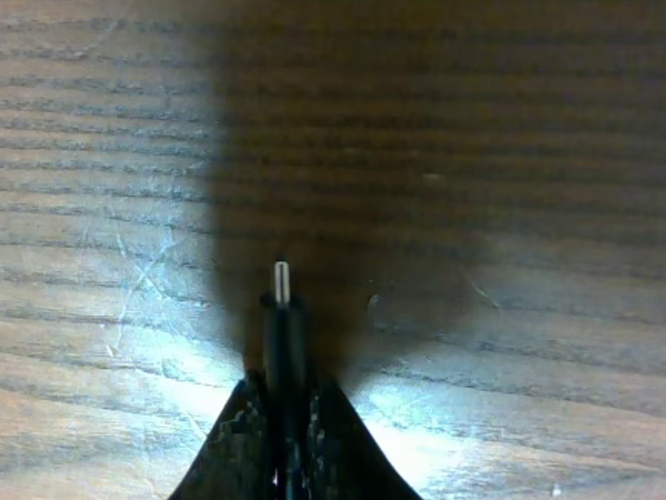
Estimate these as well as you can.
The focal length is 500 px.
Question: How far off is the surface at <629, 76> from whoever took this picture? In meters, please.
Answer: around 0.072 m

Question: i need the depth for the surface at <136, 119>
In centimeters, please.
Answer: around 7.6 cm

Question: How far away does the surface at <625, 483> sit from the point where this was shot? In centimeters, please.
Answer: around 10.1 cm

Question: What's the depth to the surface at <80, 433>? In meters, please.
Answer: around 0.104 m

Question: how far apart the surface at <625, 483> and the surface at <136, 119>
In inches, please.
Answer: around 4.3 in

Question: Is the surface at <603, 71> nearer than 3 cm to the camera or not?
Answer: no

